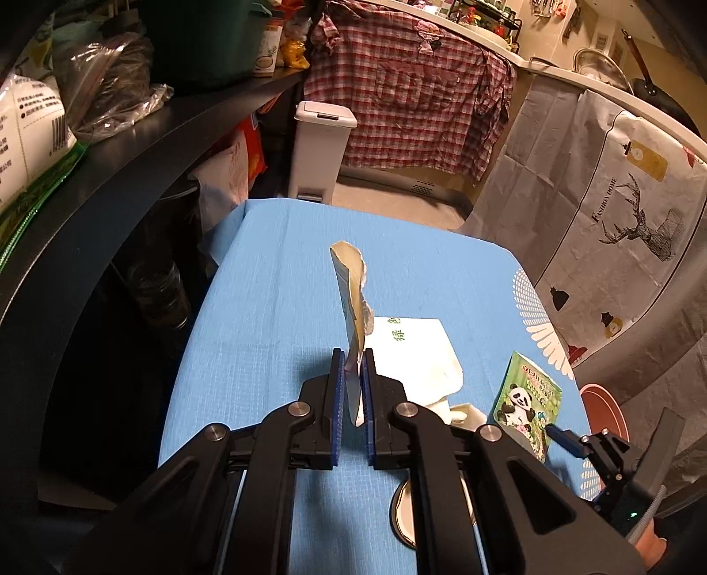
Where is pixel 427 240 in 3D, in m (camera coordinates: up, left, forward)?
(0.071, -0.110, 0.393)

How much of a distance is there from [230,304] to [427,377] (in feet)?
0.596

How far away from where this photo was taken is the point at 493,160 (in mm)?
947

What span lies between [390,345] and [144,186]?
19.8cm

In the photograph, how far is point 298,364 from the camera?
8.51 inches

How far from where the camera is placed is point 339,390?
92 millimetres

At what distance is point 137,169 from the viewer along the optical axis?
106mm

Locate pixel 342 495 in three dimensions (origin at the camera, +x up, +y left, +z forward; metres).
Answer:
(-0.147, 0.008, 0.152)

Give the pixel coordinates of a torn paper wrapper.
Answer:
[351, 309]

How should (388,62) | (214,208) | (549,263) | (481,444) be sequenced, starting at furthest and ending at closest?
(388,62) → (549,263) → (214,208) → (481,444)

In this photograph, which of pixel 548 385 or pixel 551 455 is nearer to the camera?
pixel 551 455

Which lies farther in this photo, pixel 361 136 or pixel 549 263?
pixel 361 136

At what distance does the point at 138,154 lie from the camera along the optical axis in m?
0.103

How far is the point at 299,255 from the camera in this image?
0.990 feet

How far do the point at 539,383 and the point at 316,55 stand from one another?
1.080 metres

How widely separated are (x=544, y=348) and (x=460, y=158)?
0.943 meters

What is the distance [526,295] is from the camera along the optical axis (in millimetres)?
376

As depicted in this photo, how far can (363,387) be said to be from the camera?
9.6 centimetres
